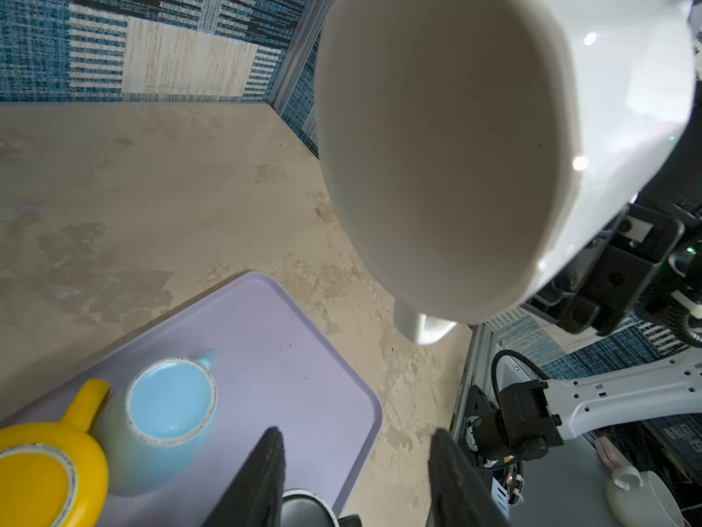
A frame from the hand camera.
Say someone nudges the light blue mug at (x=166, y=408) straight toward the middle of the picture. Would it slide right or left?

right

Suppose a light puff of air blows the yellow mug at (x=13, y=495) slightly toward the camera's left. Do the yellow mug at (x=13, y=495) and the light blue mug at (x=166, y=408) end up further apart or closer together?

further apart

